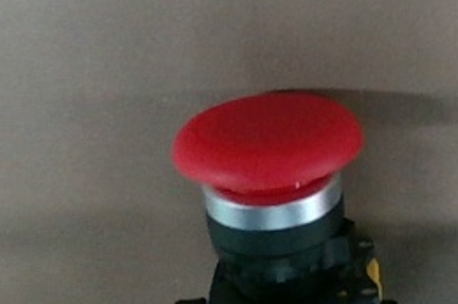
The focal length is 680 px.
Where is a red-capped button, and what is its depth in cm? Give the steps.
Position in the image: (268, 148)
Endpoints: (178, 167), (359, 131)
Size in the image = sqrt((359 - 178)^2 + (167 - 131)^2) = 185 px
Real size ≈ 3.7 cm
Distance from the camera = focal length * real size / size in the image = 680 * 3.7 / 185 = 13.6 cm
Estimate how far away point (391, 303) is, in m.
0.156
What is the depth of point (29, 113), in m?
0.166
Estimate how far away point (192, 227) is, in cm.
17.0
